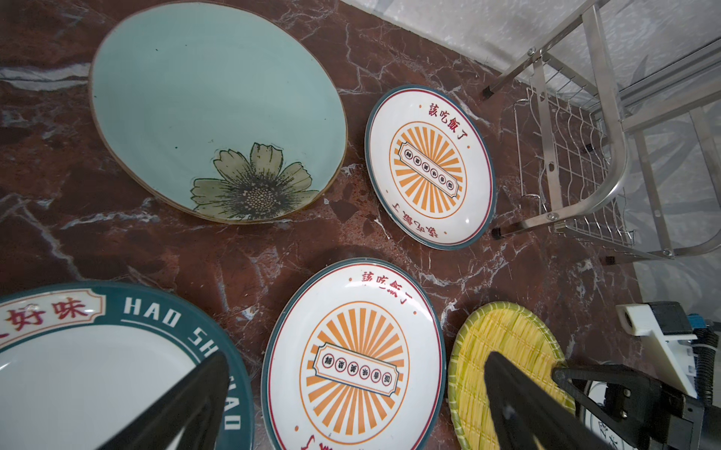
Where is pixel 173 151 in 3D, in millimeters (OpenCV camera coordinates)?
(-150, -55, 204)

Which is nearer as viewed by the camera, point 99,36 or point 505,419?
point 505,419

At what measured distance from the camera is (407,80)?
13.94 inches

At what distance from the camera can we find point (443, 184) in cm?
33.5

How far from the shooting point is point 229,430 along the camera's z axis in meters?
0.180

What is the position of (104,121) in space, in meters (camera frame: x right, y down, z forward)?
(-0.181, -0.068, 0.179)

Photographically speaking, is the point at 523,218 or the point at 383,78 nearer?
the point at 383,78

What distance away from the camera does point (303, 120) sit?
0.261 m

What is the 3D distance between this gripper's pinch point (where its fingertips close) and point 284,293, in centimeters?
15.1

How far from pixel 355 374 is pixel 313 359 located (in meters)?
0.044

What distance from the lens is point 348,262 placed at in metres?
0.243

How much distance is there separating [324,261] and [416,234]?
0.104 meters

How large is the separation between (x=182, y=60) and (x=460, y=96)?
1.192 ft

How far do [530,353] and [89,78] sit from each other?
0.511 meters

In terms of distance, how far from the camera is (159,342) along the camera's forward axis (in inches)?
7.06

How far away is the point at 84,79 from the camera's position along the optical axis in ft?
0.656

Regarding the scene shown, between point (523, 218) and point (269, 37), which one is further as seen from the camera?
point (523, 218)

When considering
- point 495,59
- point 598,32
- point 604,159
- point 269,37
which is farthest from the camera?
point 604,159

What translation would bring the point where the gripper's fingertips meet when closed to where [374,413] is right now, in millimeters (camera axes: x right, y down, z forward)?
(15, 115, 142)

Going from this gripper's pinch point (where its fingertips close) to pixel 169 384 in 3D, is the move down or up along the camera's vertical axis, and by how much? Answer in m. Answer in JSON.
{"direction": "down", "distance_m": 0.056}

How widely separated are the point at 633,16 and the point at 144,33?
69.5cm

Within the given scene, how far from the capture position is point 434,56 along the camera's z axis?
15.33 inches

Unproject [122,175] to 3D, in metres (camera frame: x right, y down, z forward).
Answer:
(-0.185, -0.035, 0.197)

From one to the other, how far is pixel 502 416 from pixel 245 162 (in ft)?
0.784

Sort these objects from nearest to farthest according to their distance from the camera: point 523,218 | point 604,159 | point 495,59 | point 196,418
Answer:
point 196,418 < point 523,218 < point 495,59 < point 604,159

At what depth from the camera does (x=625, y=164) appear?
9.48 inches

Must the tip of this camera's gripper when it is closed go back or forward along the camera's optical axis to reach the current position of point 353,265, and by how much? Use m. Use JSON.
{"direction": "forward", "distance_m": 0.152}
